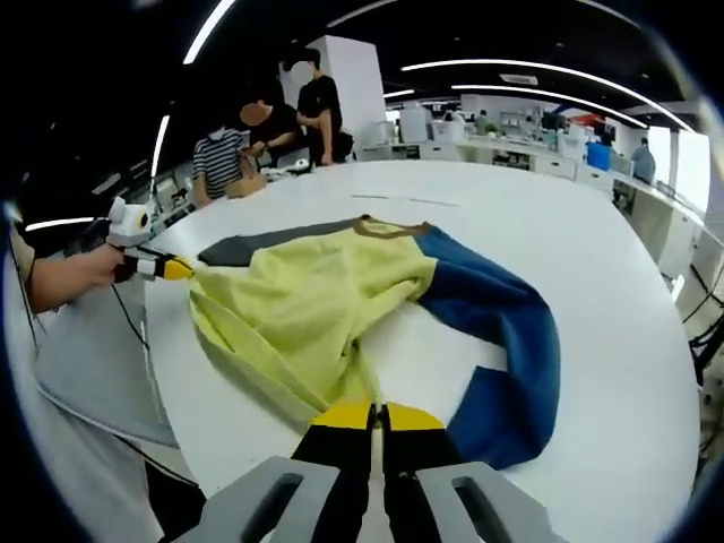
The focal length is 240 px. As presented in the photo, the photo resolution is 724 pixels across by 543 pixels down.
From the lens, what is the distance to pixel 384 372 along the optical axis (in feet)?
0.60

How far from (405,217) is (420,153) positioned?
2208 millimetres

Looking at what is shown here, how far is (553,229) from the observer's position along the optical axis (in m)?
0.32

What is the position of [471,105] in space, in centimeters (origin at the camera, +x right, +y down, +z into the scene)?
(235.0, -435.8, 404.9)

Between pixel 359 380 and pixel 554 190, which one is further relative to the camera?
pixel 554 190

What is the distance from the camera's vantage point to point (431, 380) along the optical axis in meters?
0.17

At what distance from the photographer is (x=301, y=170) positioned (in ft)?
3.90

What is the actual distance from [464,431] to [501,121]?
20.523ft

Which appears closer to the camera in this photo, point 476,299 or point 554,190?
point 476,299

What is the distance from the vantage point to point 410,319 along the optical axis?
8.82 inches

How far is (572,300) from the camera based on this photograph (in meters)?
0.20

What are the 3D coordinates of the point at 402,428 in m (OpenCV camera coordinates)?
(0.012, 0.053, 0.080)

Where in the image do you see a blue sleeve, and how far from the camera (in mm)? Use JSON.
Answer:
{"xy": [499, 328], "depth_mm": 179}

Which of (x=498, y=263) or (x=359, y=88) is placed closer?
(x=498, y=263)

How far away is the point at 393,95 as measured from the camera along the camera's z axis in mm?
4639

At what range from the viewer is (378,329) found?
21.9cm

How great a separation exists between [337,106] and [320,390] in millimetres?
1588

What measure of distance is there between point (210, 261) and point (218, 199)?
52.71 inches
